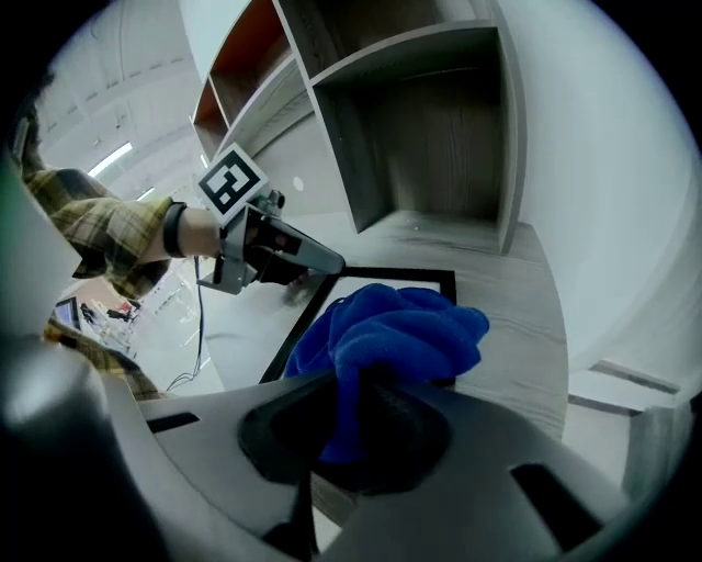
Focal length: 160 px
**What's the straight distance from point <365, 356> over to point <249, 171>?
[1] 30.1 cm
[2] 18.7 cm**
2

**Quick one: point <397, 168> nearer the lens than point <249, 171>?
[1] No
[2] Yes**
1

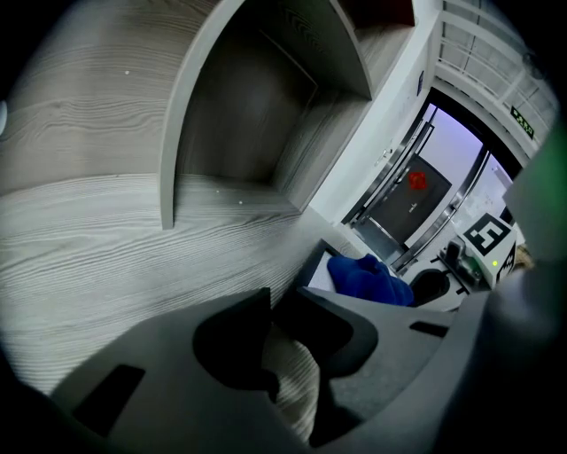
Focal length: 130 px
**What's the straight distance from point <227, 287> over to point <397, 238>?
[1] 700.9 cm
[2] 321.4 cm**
2

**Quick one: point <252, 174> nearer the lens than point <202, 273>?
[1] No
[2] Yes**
1

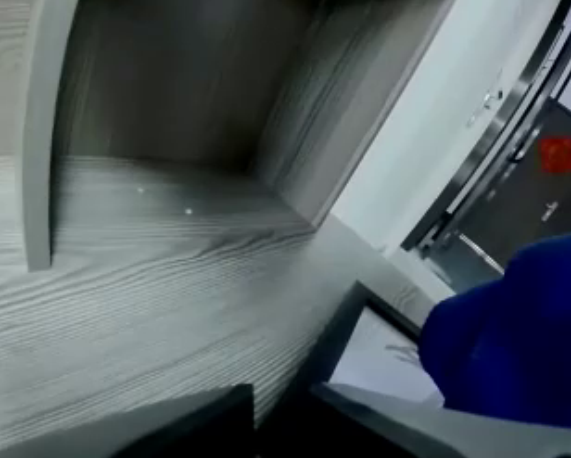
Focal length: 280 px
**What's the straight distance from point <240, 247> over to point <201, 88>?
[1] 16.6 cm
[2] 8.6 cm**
1

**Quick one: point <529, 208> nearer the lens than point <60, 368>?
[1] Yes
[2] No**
2

